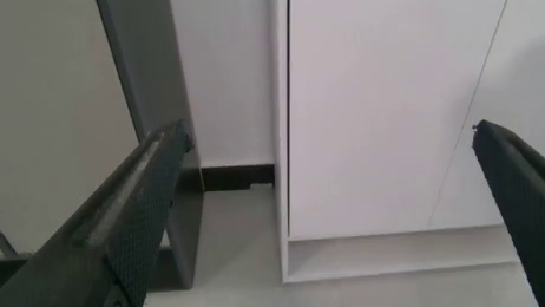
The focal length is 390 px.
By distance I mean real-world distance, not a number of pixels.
Query: what is distance between the spot at 394,73 and the spot at 235,18
Result: 34.1 centimetres.
Query: between the spot at 185,282 and the spot at 291,97 which is further from camera
Result: The spot at 185,282.
Query: Is the spot at 8,103 in front of the spot at 251,30, as seen from the camera? Return a boolean.
Result: True
Query: How far away does the spot at 235,18 sit from the point where this was shot?
Result: 67.8 centimetres.
Query: Can you estimate how far the spot at 291,97 is from the spot at 185,282?
Result: 43.3 centimetres.
Query: What distance is the spot at 391,104 from the camera at?
Result: 47.9 centimetres.
Query: Is the spot at 394,73 less than 90 centimetres from the camera? Return a boolean.
Result: True
